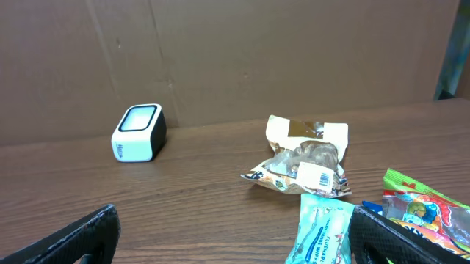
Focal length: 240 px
The white label seen at column 320, row 174 lies to the gripper's right.
The along-axis distance from the fingertips to the white label seen at column 320, row 174 works out to 21.7 centimetres.
